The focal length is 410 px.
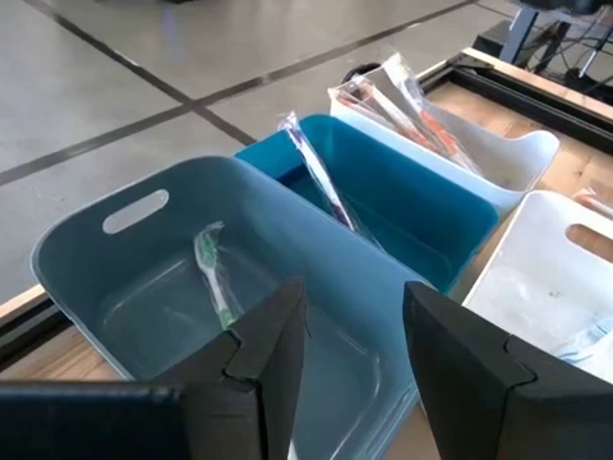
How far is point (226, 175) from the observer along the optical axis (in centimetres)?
29.5

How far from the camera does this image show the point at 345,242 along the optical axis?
0.26 metres

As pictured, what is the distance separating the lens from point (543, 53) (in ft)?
7.47

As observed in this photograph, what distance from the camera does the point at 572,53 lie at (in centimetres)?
228.9

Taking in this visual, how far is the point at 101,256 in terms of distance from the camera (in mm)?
257

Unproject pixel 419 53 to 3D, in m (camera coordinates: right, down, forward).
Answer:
(0.850, -1.331, 3.086)

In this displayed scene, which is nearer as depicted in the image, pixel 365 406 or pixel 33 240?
pixel 365 406

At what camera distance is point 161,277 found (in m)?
0.30

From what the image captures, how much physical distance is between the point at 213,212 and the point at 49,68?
95.91 inches

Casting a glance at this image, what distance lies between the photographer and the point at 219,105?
216.7cm

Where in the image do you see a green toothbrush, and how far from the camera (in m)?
(211,261), 0.304 m

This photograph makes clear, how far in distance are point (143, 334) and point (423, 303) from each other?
228 mm

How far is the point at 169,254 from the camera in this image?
0.991 feet

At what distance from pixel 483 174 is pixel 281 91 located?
208.9 centimetres

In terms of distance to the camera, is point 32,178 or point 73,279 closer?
point 73,279

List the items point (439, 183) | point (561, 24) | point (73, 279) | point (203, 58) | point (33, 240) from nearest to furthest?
point (73, 279) < point (439, 183) < point (33, 240) < point (561, 24) < point (203, 58)

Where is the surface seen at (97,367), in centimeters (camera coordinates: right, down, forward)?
(-12.7, 8.4, 25.3)

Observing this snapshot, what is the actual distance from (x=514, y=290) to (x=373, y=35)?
3.29 m
